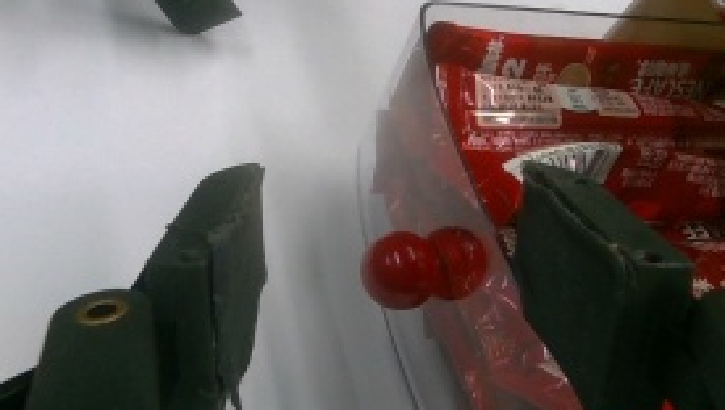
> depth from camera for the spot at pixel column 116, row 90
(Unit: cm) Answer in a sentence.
The distance from the camera to the spot at pixel column 116, row 90 is 18.6 centimetres.
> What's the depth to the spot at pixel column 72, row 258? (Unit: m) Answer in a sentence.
The spot at pixel column 72, row 258 lies at roughly 0.151 metres from the camera.
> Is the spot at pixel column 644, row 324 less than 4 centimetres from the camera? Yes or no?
No.
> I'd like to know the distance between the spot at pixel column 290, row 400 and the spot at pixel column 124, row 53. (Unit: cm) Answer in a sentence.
Measured point to point, the spot at pixel column 290, row 400 and the spot at pixel column 124, row 53 are 13.1 centimetres apart.
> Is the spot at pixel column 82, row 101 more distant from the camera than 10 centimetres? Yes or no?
Yes.
